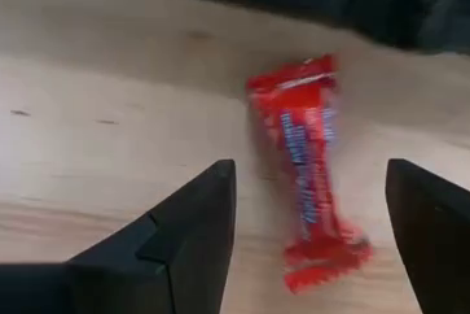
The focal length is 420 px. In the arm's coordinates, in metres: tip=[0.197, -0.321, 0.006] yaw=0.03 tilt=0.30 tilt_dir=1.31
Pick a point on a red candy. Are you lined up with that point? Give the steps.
Red candy: pixel (290, 92)
Where the gripper would land: (312, 170)
Gap right in the picture ≈ -0.005 m
Gap up in the picture ≈ 0.022 m
Picture right, in the arm's axes = (cos(yaw), sin(yaw)) = (cos(0.03), sin(0.03)) = (1.000, 0.030)
Picture up, in the arm's axes = (-sin(yaw), cos(yaw)) = (-0.030, 1.000)
Move = gap right * picture right + gap up * picture up = -0.005 * (1.000, 0.030) + 0.022 * (-0.030, 1.000) = (-0.006, 0.022) m
Target = tip + move = (0.197, -0.321) + (-0.006, 0.022) = (0.191, -0.299) m
Distance to move = sqrt((-0.006)^2 + 0.022^2) = 0.023 m
Lined up (within 0.02 m)? 0.023 >= 0.02, so no
